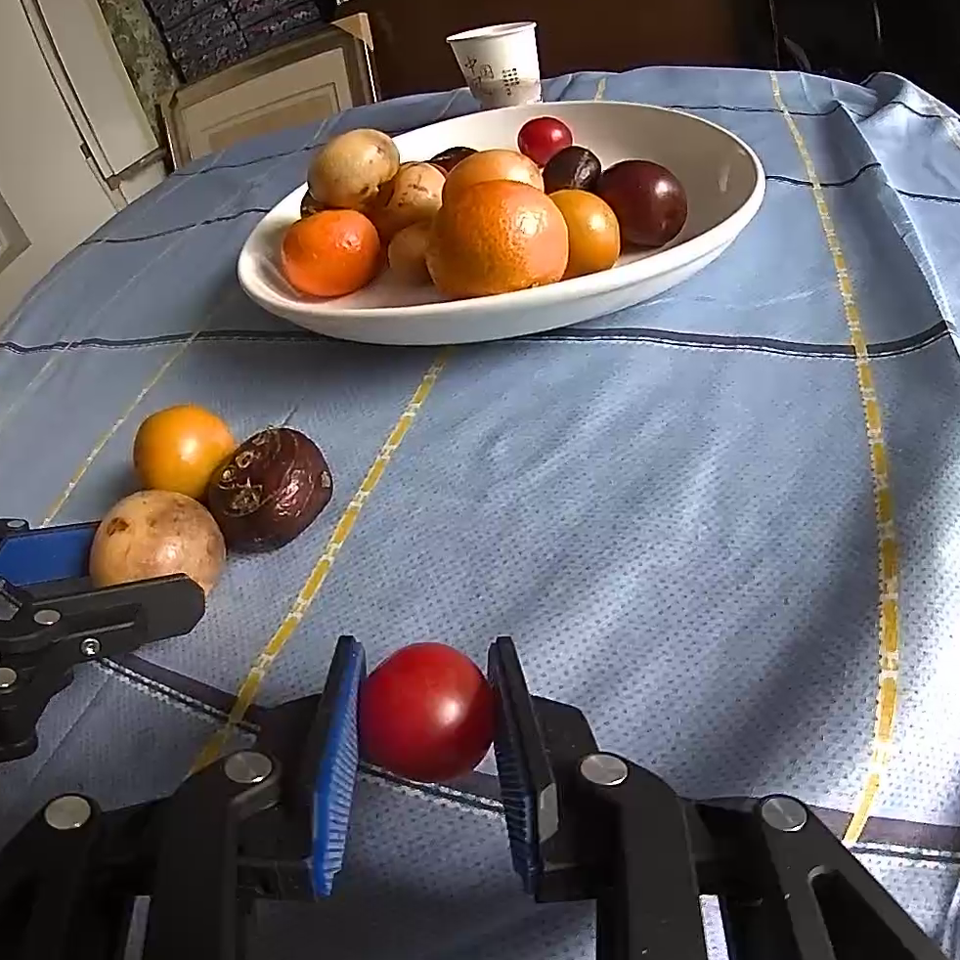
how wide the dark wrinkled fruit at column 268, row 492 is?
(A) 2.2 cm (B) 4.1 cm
B
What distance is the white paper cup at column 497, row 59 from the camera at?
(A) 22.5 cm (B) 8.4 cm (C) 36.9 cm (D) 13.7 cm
C
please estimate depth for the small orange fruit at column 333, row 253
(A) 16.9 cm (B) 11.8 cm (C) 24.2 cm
C
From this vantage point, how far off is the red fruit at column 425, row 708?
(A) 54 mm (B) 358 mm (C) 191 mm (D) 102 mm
D
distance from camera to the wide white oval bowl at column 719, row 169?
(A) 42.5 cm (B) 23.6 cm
B
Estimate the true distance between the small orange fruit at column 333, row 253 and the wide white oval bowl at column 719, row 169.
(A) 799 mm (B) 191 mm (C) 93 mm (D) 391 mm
B
